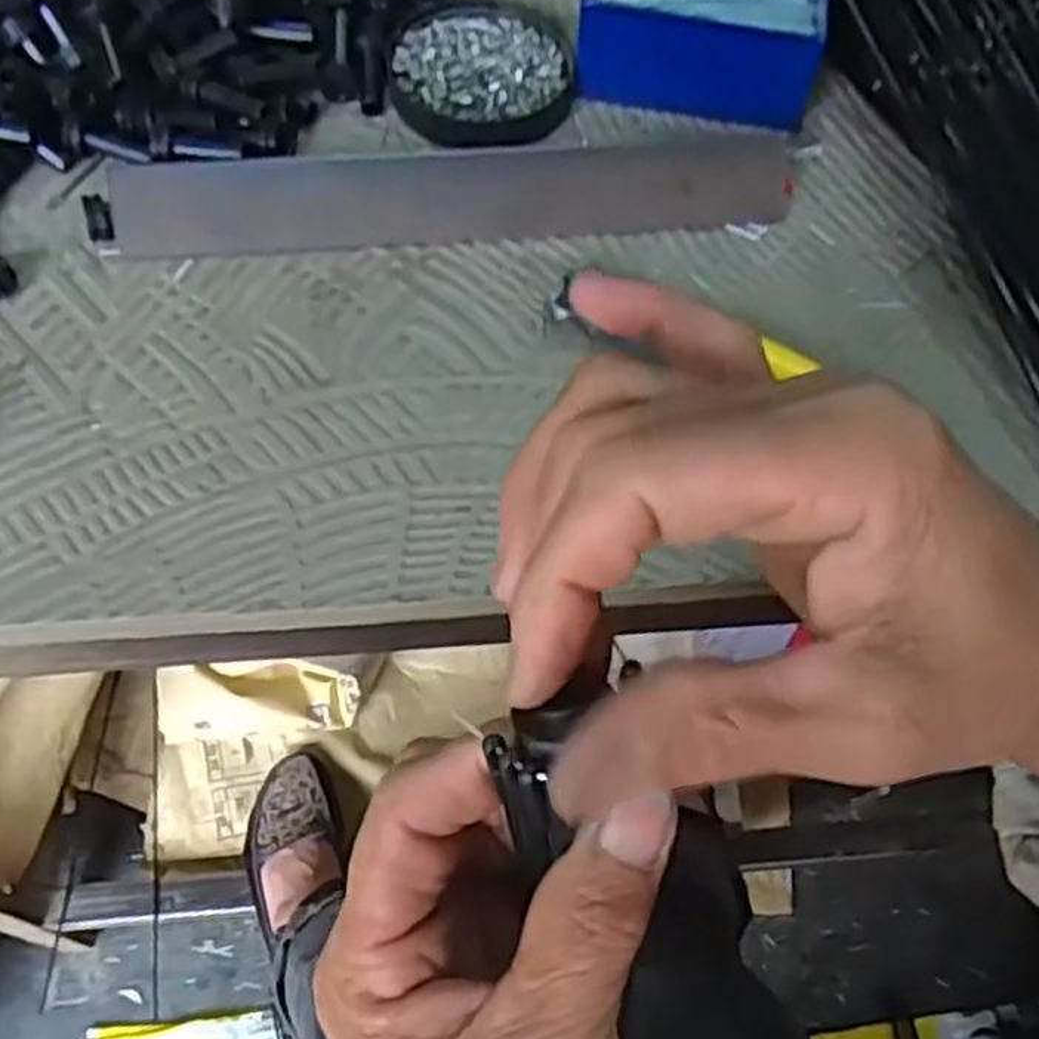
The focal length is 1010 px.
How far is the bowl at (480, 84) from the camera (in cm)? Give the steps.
Edge pixels: (387, 75), (575, 75)
Physical size ≈ 8.7 cm
Size in pixels = 575 - 387 = 188 px
Depth = focal length · physical size / size in pixels = 1010 · 8.7 / 188 = 46.7 cm
